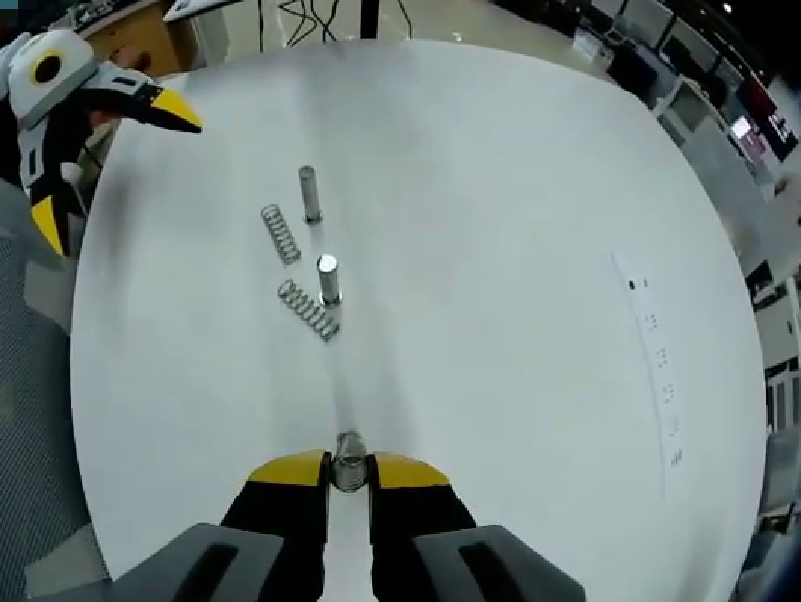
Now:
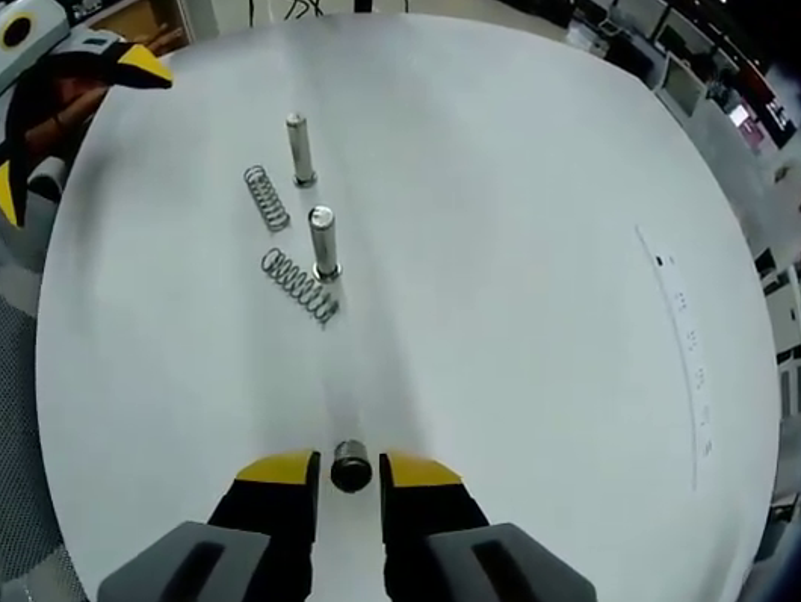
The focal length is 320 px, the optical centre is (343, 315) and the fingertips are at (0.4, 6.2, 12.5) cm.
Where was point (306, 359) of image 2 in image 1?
[312, 371]
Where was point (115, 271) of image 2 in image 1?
[146, 292]
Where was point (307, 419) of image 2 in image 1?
[316, 423]
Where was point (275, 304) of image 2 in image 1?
[287, 324]
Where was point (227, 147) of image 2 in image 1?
[244, 179]
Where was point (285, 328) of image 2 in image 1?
[294, 345]
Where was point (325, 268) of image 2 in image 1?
[329, 296]
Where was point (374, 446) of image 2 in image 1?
[370, 449]
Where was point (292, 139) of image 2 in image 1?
[303, 188]
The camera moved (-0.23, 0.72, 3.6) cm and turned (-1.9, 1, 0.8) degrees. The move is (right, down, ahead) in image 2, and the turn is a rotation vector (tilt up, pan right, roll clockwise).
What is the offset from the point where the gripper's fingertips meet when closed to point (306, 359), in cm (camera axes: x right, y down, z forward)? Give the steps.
In image 1: (312, 371)
Lens distortion: small
With the camera's turn undone = (312, 371) rotated by (1.9, -1, -0.8) degrees = (307, 361)
Parallax in y = 361 - 359 = 2 px, too small to triangulate
Depth ≈ 17.7 cm
Right of the camera = (x - centre x) · depth / focal length = (306 - 343) · 17.7 / 320 = -2.0 cm
Down from the camera = (y - centre y) · depth / focal length = (359 - 315) · 17.7 / 320 = 2.4 cm
Offset = (right, down, depth) - fingertips = (-2.0, 2.4, 17.7) - (0.4, 6.2, 12.5) = (-2.4, -3.8, 5.2) cm
If I closed now, would that point be between the fingertips? no
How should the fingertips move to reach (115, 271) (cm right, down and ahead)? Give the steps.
In image 1: (146, 292)
Lens distortion: too large to triangulate
Depth ≈ 19.5 cm
Right of the camera ≈ -17.1 cm
Down from the camera ≈ -3.3 cm
Offset = (right, down, depth) - fingertips = (-17.1, -3.3, 19.5) - (0.4, 6.2, 12.5) = (-17.5, -9.5, 7.0) cm
If I closed now, would that point be between the fingertips? no
